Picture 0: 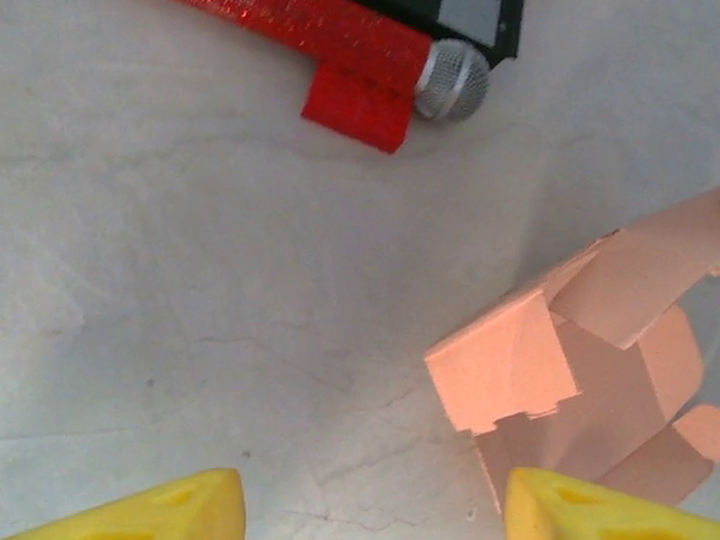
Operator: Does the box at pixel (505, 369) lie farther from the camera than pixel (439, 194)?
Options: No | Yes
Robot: No
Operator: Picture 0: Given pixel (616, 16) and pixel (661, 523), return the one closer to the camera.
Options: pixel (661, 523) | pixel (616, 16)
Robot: pixel (661, 523)
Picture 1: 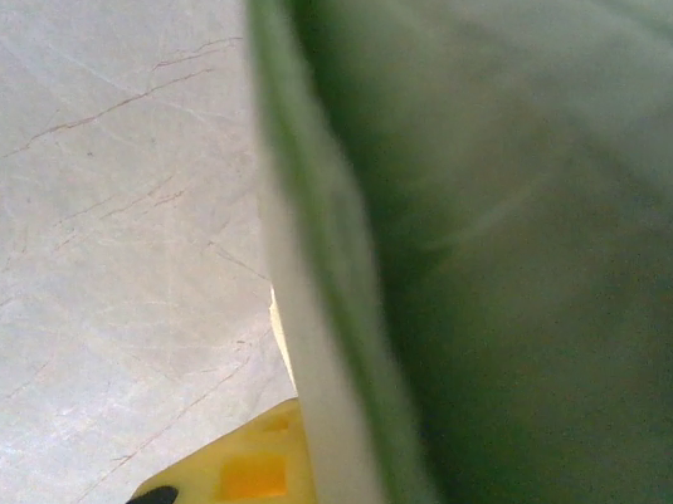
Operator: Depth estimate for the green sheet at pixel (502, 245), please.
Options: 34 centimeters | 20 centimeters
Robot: 20 centimeters
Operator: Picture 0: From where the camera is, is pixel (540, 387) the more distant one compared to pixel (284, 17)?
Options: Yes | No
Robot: No
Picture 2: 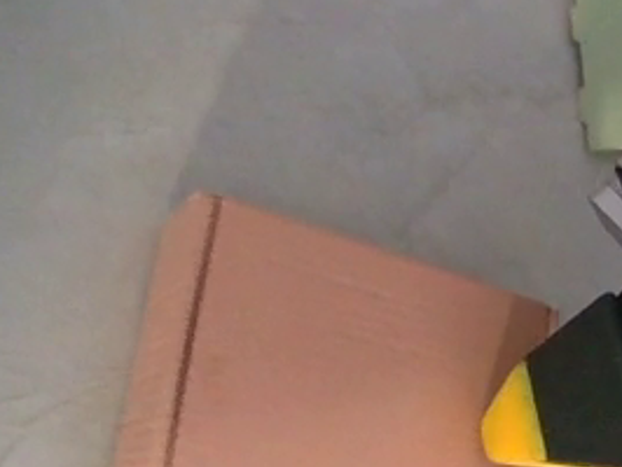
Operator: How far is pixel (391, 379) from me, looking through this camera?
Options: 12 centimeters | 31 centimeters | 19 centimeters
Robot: 31 centimeters
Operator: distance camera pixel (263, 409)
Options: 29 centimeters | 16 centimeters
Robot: 29 centimeters
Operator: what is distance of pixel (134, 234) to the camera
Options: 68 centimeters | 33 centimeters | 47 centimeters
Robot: 33 centimeters
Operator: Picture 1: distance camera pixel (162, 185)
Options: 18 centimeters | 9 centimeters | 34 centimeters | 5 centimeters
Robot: 18 centimeters
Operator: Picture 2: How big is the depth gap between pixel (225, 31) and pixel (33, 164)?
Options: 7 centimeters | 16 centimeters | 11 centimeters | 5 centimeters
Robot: 5 centimeters
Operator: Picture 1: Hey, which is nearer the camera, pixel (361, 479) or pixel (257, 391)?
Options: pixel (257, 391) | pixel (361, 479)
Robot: pixel (361, 479)
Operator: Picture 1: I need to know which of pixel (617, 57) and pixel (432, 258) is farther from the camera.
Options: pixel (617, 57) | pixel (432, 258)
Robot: pixel (617, 57)
